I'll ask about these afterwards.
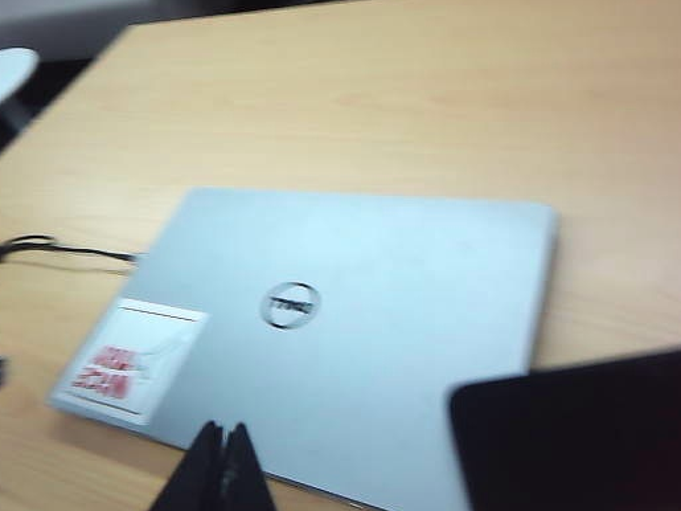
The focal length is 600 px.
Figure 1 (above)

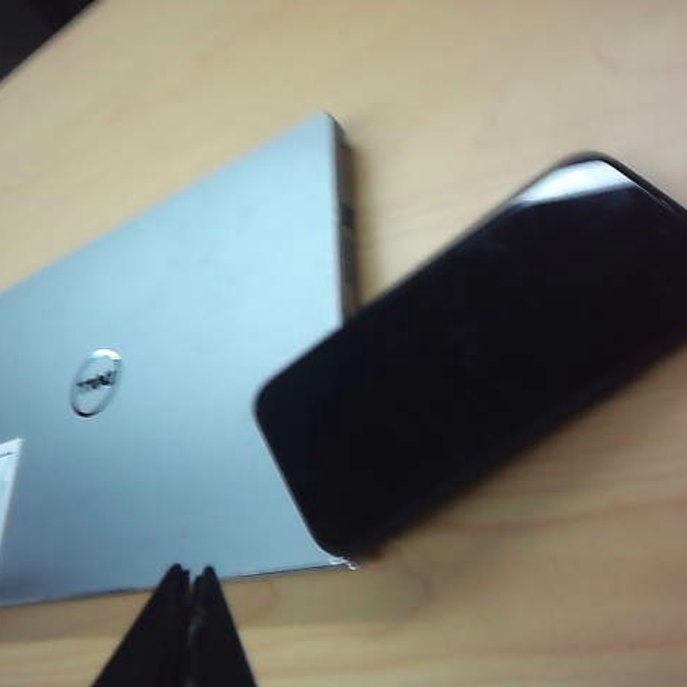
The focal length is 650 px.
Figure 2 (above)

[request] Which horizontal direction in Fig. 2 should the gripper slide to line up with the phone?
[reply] Right
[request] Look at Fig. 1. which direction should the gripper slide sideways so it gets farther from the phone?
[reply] Left
